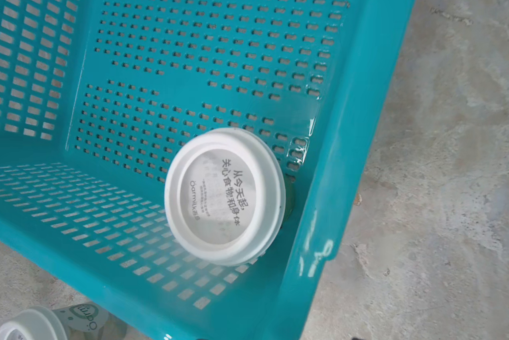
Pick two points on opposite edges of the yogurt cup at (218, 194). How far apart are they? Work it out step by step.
Physical span: about 7.1 cm
Edge pixels: (165, 186), (286, 205)
Span in pixels = sqrt((286 - 165)^2 + (205 - 186)^2) = 122 px
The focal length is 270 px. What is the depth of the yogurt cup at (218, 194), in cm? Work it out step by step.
Distance from the camera = focal length * physical span / span in pixels = 270 * 7.1 / 122 = 15.7 cm
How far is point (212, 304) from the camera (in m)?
0.14
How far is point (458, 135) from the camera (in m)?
0.18
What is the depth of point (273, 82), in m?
0.22
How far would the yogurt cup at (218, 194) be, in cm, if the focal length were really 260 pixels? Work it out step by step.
Distance from the camera = focal length * physical span / span in pixels = 260 * 7.1 / 122 = 15.1 cm
